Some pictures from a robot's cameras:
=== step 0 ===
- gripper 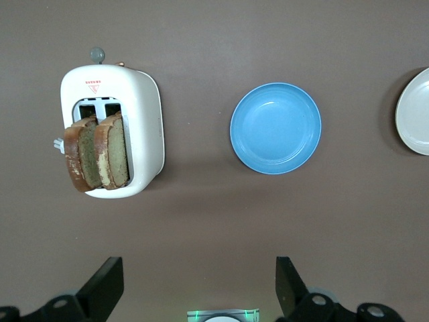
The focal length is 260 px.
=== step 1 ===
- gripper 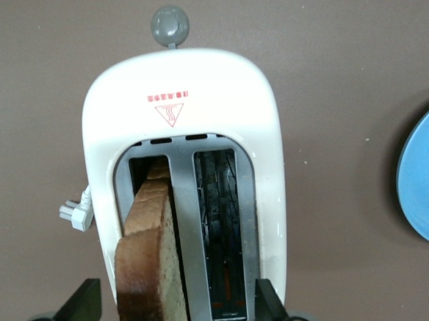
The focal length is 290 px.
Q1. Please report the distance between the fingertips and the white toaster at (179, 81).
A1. Approx. 11.8 cm

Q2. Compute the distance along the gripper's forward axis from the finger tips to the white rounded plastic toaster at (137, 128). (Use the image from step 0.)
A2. Approx. 26.9 cm

